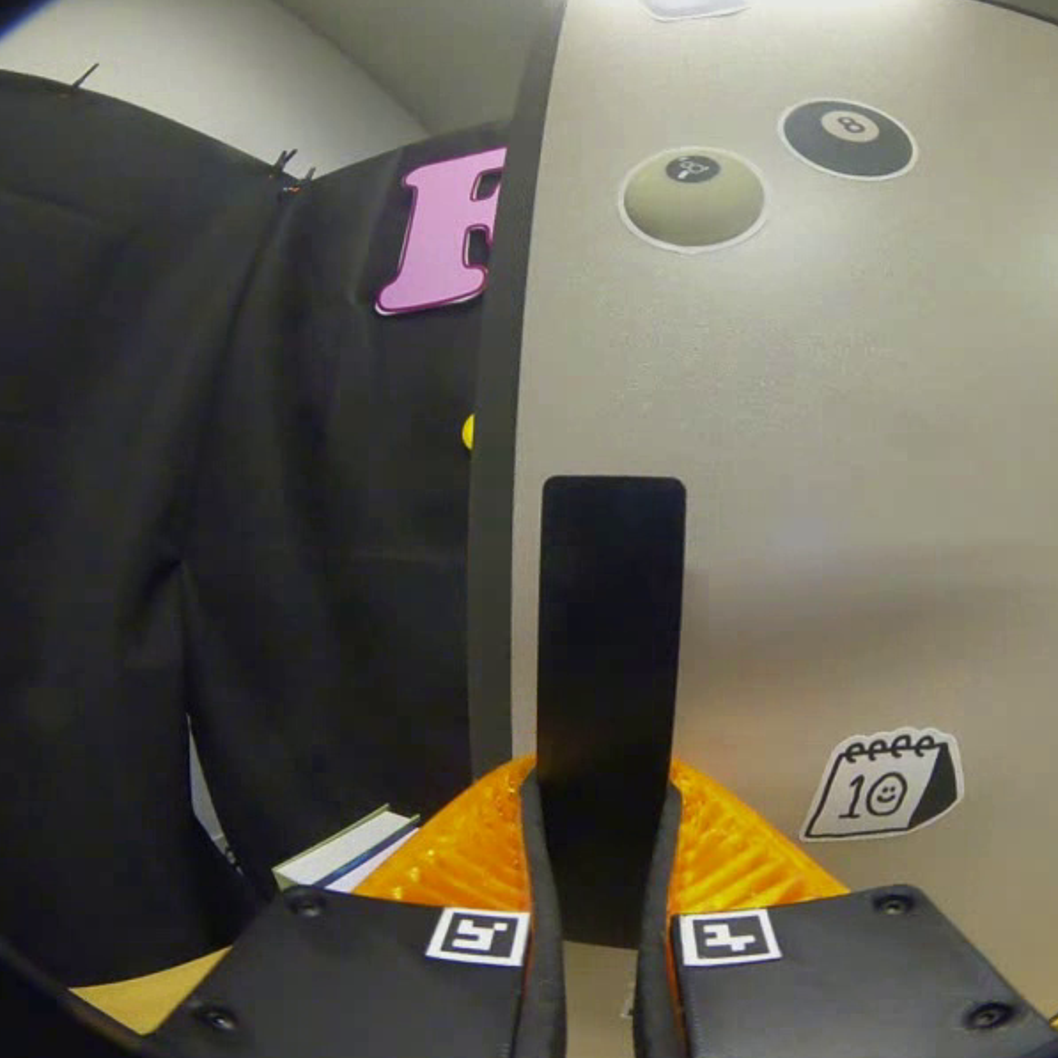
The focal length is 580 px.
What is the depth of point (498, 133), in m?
0.666
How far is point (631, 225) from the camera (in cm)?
14.9
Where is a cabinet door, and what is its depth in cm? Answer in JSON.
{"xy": [968, 576], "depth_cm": 12.9}
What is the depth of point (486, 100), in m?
1.022
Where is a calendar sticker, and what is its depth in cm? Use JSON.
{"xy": [883, 782], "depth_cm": 13.3}
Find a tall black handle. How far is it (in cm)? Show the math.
Position in the image: (612, 681)
Endpoints: (537, 707), (675, 713)
Span in the image = √((675 − 537)² + (713 − 707)²) = 138 px
Actual span ≈ 3.0 cm
Distance from the camera = focal length × actual span / span in the image = 580 × 3.0 / 138 = 12.6 cm
